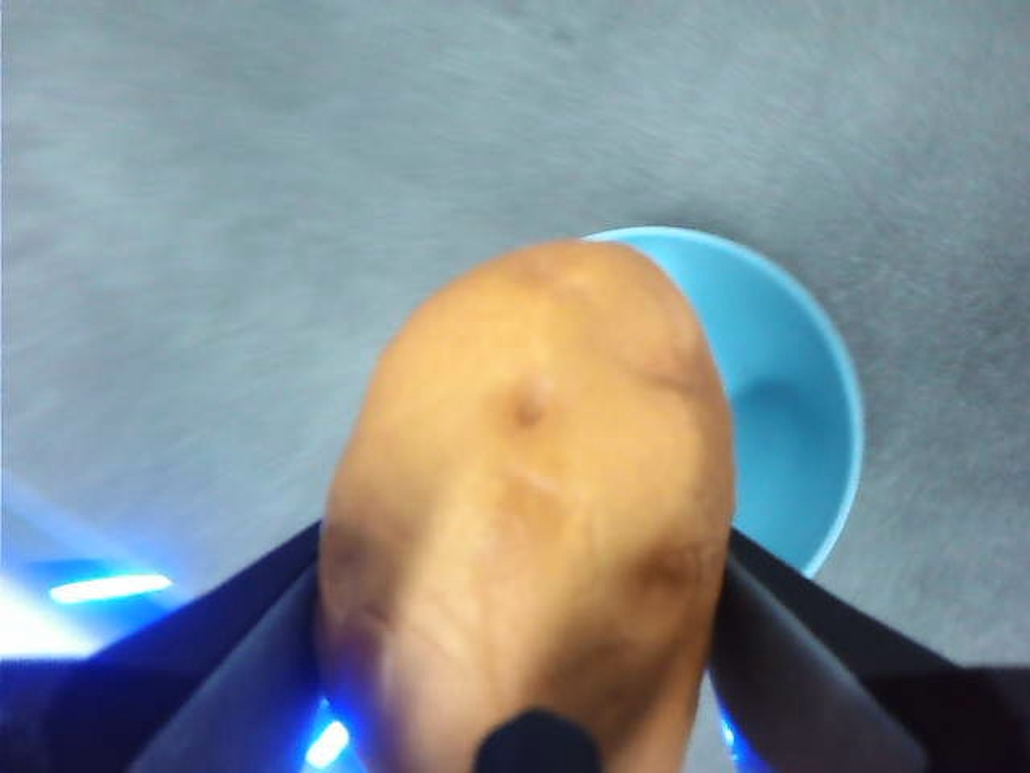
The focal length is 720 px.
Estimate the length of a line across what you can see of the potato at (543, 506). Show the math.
Physical size ≈ 5.4 cm
Endpoints: (327, 506), (733, 506)
Apparent size = 733 − 327 = 406 px
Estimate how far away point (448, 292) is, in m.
0.103
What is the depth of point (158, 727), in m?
0.069
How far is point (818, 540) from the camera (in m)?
0.203
